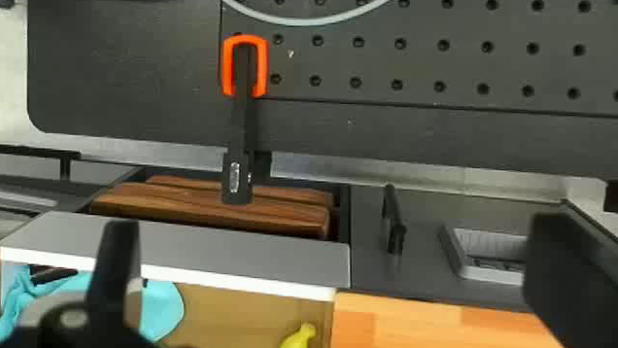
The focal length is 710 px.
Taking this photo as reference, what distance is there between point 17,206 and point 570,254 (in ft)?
3.017

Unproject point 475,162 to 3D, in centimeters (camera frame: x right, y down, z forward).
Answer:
(10.9, -0.8, 49.4)

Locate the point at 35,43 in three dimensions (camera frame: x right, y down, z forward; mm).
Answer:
(-206, -99, 514)

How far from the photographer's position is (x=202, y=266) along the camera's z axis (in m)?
0.719

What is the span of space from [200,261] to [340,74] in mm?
329

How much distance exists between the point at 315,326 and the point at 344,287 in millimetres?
89

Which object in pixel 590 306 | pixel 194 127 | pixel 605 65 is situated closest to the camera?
pixel 590 306

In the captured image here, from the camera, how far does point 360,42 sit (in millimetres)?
485

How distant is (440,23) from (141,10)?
0.207m

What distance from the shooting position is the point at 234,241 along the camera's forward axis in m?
0.809

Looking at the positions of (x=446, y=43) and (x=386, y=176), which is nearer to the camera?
(x=446, y=43)

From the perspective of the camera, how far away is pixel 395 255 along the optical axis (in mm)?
800

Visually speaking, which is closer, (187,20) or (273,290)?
(187,20)

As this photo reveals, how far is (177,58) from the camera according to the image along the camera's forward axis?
50.5 centimetres

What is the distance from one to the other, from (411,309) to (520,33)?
0.274m

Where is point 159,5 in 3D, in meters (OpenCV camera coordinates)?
(-0.107, -0.121, 0.500)

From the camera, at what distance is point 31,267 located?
766 millimetres

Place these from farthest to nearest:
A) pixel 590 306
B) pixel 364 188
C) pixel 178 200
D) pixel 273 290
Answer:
pixel 364 188, pixel 178 200, pixel 273 290, pixel 590 306

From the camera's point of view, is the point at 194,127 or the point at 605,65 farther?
the point at 194,127

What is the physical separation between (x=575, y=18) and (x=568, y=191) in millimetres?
788

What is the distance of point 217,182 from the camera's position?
1.179 metres

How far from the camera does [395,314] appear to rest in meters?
0.645

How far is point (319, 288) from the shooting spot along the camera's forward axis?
2.217ft
